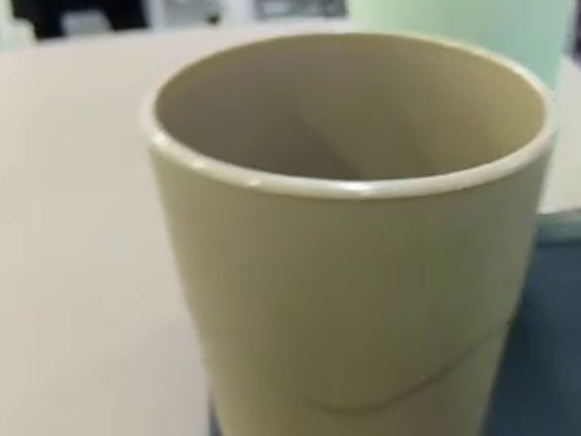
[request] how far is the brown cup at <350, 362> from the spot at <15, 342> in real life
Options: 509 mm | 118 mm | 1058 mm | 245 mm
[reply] 245 mm
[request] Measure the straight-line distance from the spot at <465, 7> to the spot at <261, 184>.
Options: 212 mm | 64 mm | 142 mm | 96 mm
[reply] 142 mm
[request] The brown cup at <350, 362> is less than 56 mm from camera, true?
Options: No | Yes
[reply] No
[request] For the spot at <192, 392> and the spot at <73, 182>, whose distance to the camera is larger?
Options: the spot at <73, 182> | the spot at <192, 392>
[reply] the spot at <73, 182>
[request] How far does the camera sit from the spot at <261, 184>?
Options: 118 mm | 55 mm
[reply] 118 mm
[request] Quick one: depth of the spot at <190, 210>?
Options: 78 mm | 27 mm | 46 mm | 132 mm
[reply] 132 mm
